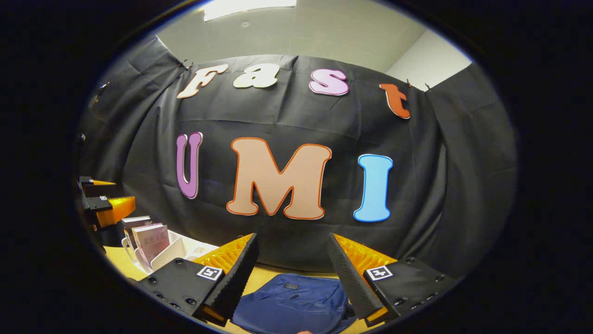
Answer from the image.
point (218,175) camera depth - 48 cm
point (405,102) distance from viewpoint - 50 cm
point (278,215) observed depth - 47 cm
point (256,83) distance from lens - 50 cm
